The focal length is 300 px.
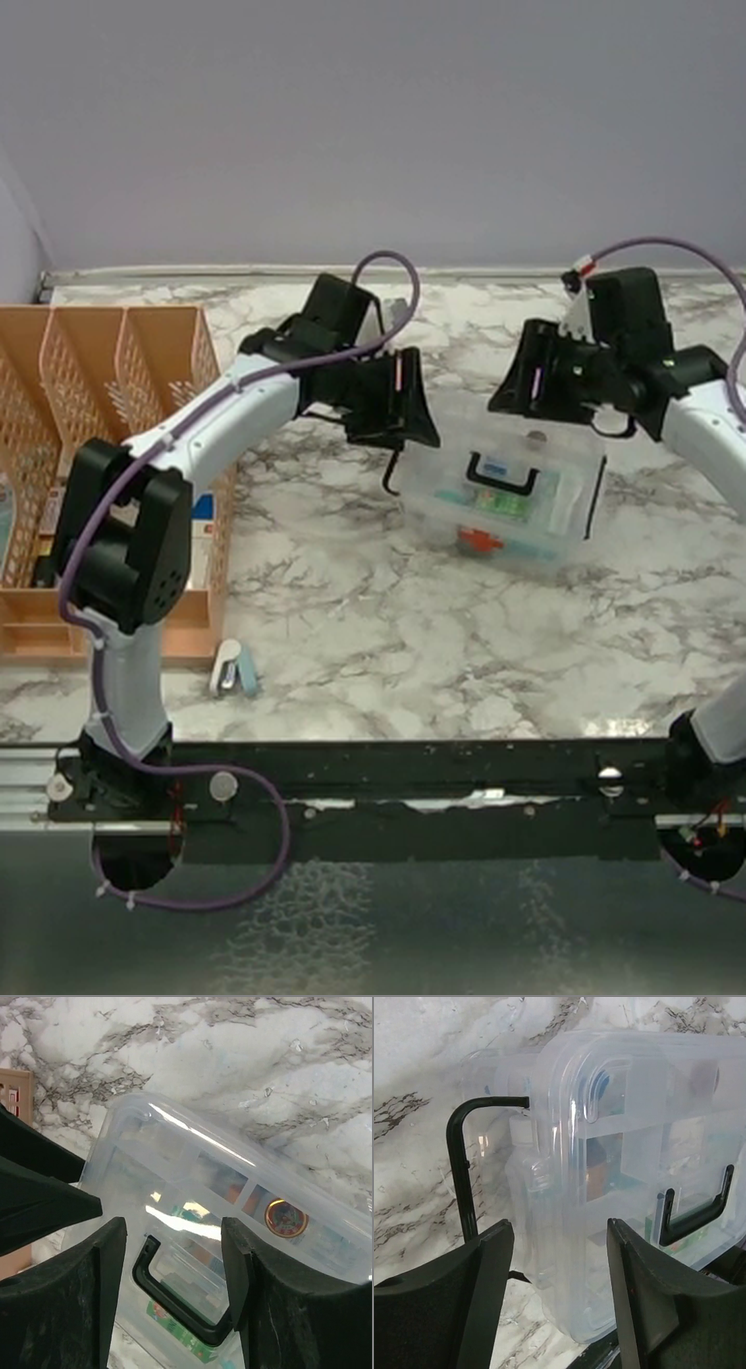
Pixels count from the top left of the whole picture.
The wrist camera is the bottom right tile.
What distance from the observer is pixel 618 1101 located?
0.13 meters

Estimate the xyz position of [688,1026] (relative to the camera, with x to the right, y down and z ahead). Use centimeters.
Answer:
(14.5, -17.7, 33.7)

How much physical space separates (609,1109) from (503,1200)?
0.522 feet

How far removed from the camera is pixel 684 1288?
0.07m

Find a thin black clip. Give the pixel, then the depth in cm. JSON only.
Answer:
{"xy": [461, 1167], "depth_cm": 14.9}

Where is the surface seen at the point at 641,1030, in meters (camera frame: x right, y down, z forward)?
(0.081, -0.152, 0.299)

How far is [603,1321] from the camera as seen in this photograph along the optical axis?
170 mm

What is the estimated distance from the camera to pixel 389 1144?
0.667ft

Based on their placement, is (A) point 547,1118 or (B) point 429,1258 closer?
(A) point 547,1118

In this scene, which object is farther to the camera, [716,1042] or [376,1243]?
[376,1243]

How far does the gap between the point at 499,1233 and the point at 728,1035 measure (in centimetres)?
41.8

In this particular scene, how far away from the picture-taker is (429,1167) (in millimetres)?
222

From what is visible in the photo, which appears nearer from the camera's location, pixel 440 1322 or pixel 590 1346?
pixel 440 1322

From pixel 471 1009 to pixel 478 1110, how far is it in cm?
6.7

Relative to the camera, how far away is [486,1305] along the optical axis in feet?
0.35

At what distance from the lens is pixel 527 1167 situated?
0.13 m

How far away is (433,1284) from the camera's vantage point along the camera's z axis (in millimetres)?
72

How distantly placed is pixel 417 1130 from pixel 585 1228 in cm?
14.0
